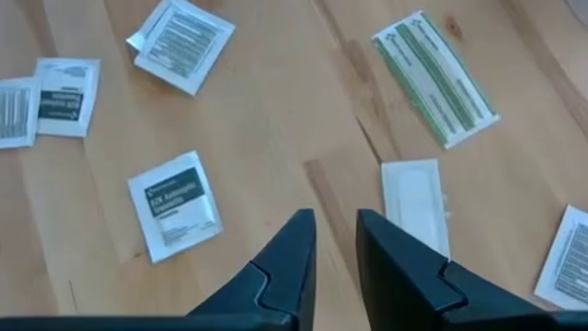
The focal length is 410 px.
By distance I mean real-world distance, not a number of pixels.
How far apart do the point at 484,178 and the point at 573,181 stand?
0.051 metres

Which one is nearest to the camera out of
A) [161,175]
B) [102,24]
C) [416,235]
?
[416,235]

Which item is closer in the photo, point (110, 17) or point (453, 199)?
point (453, 199)

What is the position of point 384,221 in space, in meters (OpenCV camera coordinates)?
(0.022, 0.013, 0.097)

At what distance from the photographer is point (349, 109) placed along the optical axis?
0.264 m

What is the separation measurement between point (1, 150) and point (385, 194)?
26.2 cm

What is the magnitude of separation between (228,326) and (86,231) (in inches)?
10.56

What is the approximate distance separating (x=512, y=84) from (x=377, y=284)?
21.9 centimetres

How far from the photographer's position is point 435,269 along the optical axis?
0.072 m

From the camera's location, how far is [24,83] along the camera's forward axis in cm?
29.3

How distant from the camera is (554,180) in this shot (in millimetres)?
240

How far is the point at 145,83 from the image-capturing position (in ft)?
0.934

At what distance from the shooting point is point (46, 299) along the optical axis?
262mm

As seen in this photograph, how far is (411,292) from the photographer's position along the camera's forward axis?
2.75 inches

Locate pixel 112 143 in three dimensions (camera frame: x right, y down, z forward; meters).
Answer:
(-0.122, -0.015, 0.278)

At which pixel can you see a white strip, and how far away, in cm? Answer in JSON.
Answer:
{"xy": [416, 201], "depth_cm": 24.7}

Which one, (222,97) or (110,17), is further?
(110,17)

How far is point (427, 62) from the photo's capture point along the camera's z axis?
263mm
